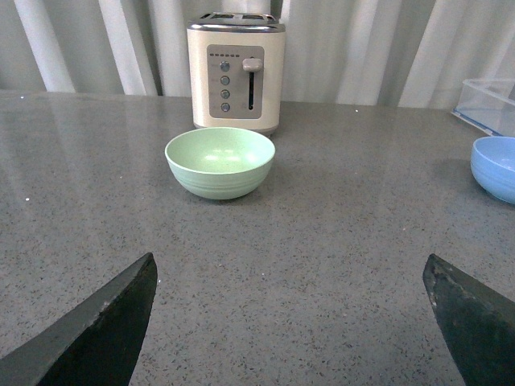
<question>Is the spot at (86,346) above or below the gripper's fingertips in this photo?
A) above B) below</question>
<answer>B</answer>
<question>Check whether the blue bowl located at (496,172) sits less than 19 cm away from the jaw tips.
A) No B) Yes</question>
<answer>A</answer>
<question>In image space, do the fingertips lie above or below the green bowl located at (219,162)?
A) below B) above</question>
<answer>A</answer>
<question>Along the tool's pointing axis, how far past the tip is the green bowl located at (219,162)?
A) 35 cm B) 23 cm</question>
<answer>A</answer>
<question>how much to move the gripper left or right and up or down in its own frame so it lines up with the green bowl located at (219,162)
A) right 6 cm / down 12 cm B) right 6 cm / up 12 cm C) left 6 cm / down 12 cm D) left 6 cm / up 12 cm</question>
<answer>C</answer>
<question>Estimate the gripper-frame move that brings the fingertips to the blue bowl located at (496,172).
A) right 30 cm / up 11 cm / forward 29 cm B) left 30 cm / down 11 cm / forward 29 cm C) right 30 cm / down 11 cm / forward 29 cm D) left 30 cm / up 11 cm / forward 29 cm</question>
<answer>C</answer>
